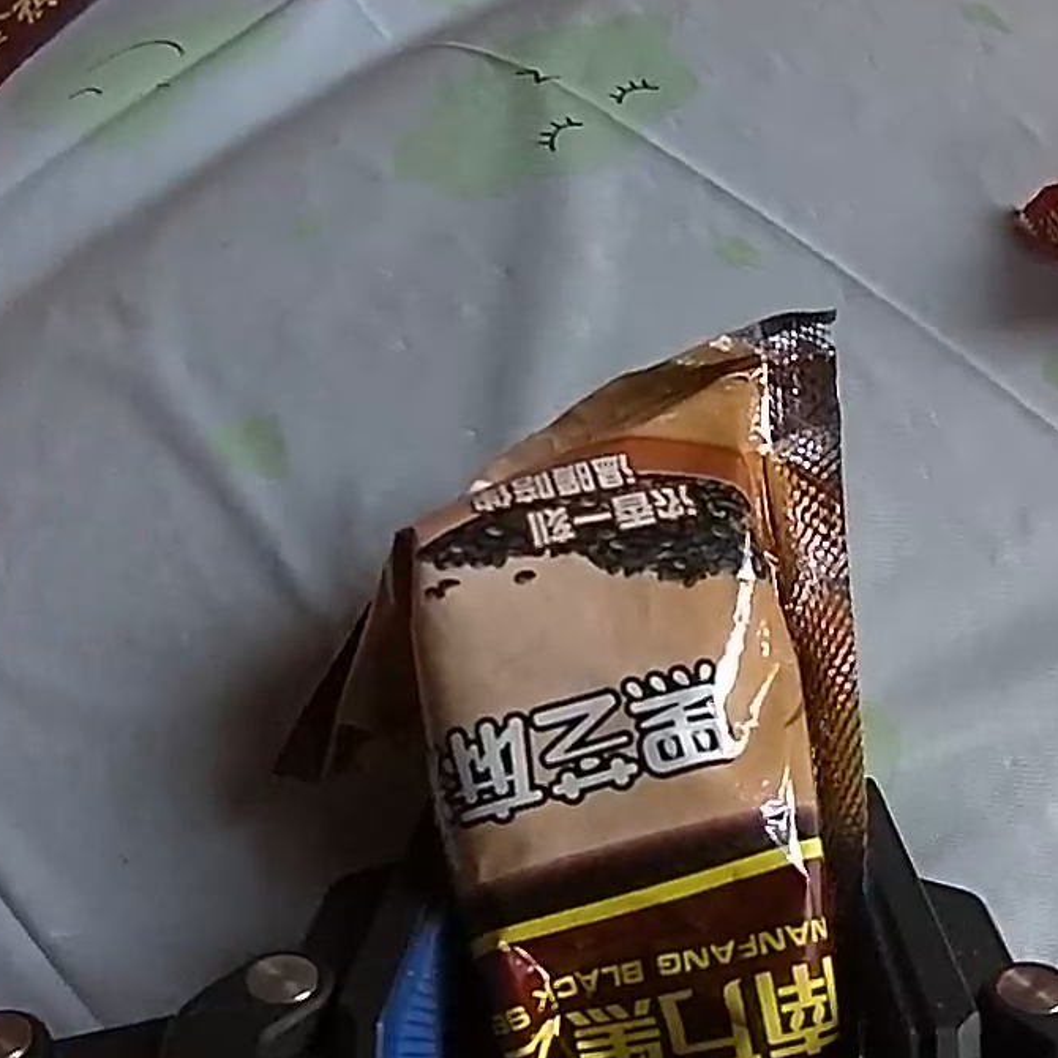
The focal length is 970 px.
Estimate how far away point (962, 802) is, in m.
0.128
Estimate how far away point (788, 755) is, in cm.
9.3
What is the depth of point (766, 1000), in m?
0.083
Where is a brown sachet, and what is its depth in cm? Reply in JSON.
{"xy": [629, 622], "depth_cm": 9.6}
